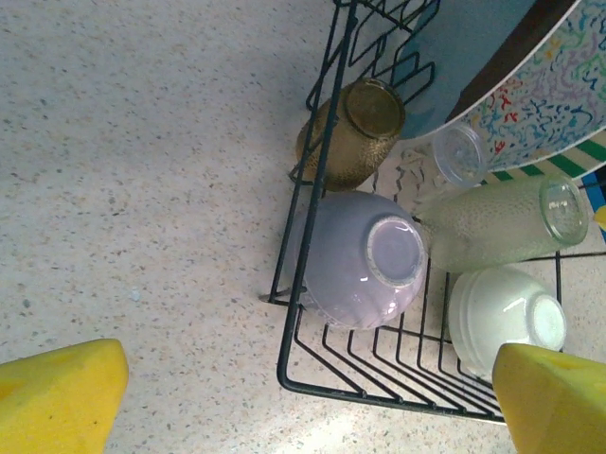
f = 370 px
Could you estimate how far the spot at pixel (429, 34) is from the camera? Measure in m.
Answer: 0.379 m
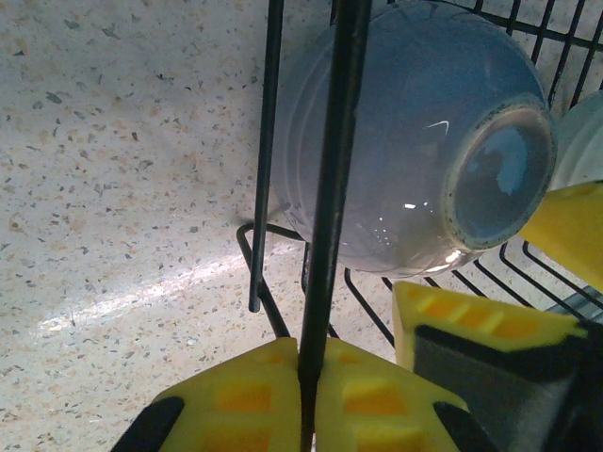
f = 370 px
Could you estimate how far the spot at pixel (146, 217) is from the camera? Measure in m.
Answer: 0.161 m
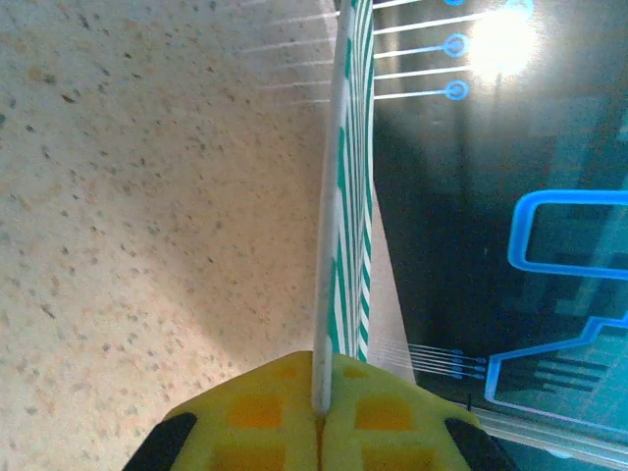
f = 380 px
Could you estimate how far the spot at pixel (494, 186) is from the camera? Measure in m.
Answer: 0.371 m
